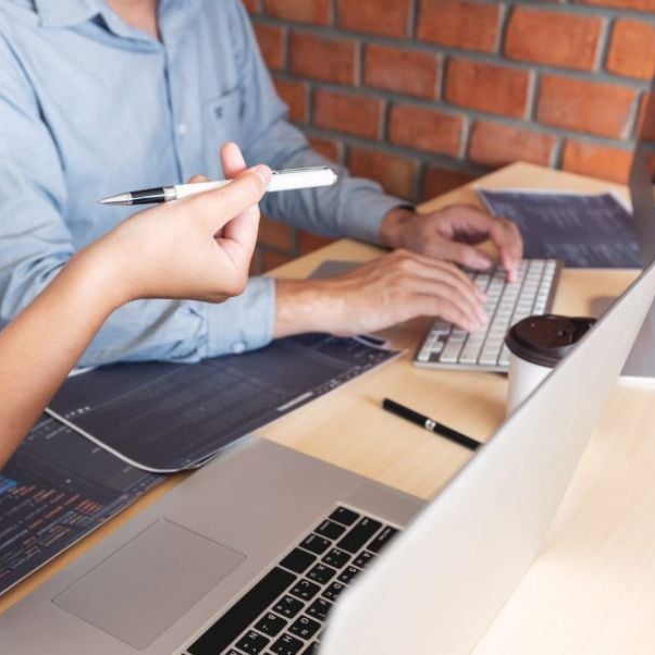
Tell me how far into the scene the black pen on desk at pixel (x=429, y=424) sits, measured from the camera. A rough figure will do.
82 cm
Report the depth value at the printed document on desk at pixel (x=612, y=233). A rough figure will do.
118 cm
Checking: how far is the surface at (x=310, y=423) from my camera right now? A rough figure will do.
82 cm
